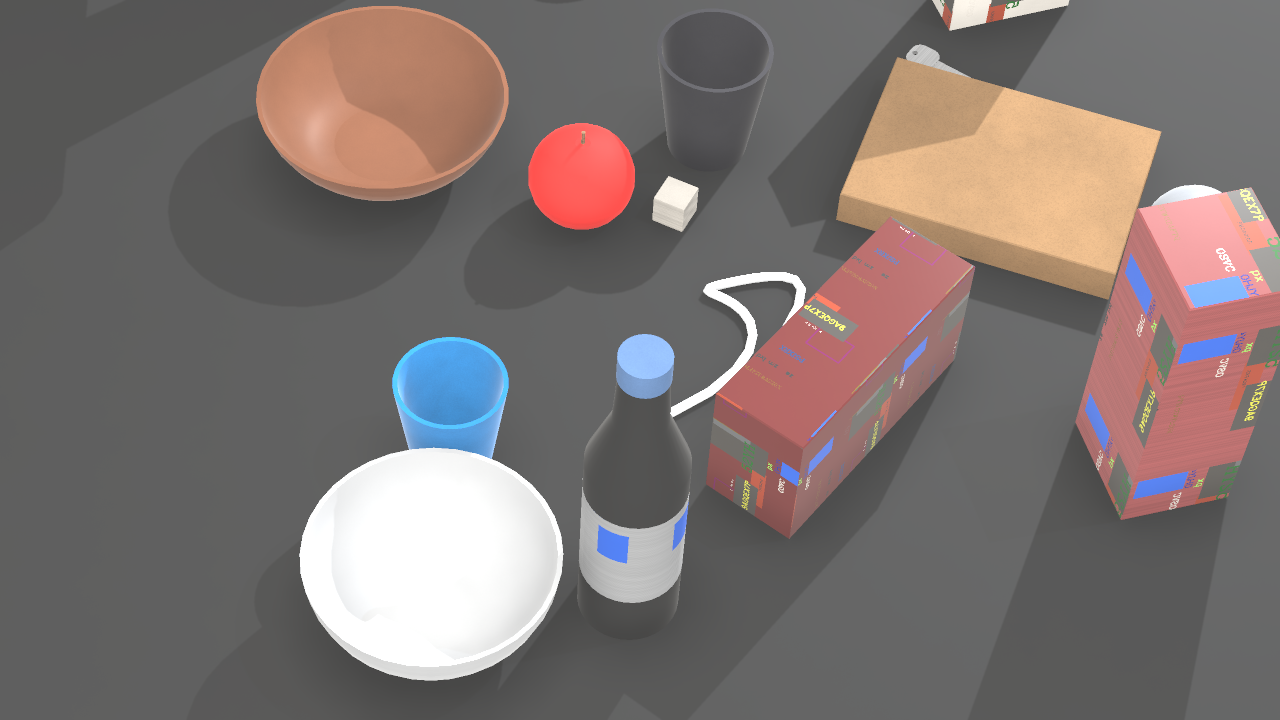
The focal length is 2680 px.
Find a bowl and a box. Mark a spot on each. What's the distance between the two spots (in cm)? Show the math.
Bowl: pixel (431, 562), depth ≈ 159.2 cm
Box: pixel (837, 376), depth ≈ 157.9 cm
Gap in the image plane ≈ 26.4 cm
Depth gap = 159.2 - 157.9 = 1.3 cm
Distance = √(gap in the image plane² + depth gap²) = √(26.4² + 1.3²) = 26.4 cm
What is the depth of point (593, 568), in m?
1.527
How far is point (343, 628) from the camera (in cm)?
154.0
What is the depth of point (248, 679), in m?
1.542
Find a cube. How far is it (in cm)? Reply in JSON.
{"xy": [675, 204], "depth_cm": 175.1}
